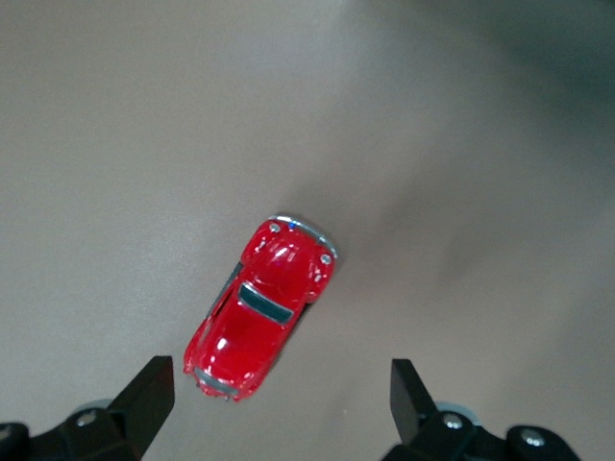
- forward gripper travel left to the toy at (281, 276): 3 centimeters.
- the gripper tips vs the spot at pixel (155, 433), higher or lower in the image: Higher.
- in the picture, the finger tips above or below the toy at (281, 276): Below.
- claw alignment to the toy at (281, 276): 0 centimeters to the left, 3 centimeters up.
